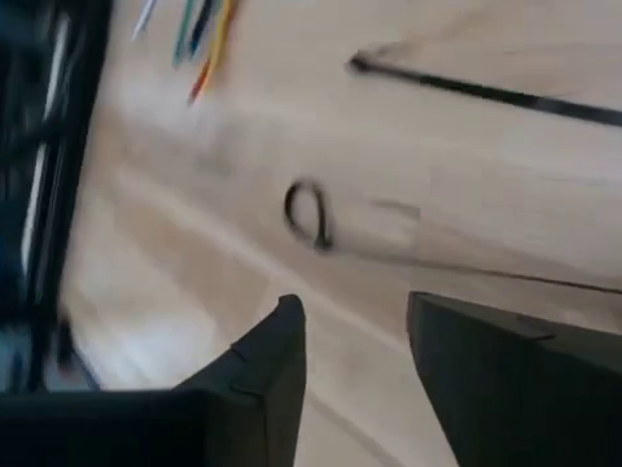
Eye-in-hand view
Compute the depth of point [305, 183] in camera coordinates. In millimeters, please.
Roughly 230 millimeters.
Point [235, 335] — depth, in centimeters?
Roughly 26 centimeters.
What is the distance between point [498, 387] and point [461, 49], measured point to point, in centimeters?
Roughly 15 centimeters.
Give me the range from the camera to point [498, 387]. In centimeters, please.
Roughly 7 centimeters.
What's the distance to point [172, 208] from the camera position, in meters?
Roughly 0.33 meters.
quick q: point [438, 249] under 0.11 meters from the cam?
Nope.
